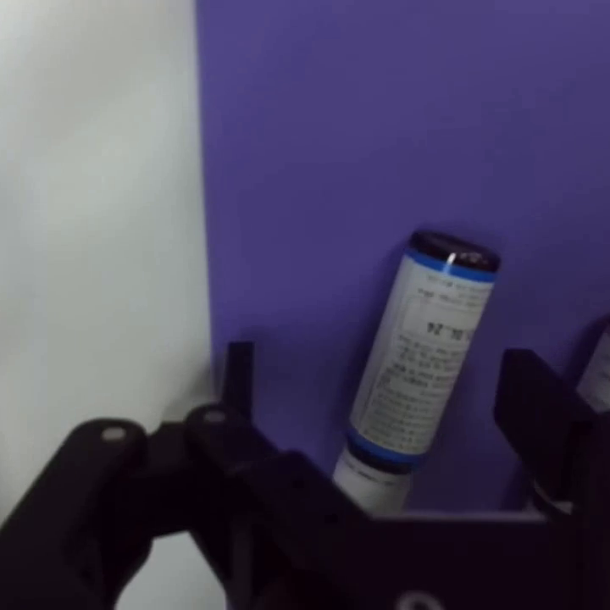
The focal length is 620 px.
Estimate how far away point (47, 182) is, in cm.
15.8
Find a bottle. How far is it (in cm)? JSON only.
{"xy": [421, 357], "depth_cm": 15.9}
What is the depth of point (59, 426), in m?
0.181
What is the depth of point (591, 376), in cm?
17.9
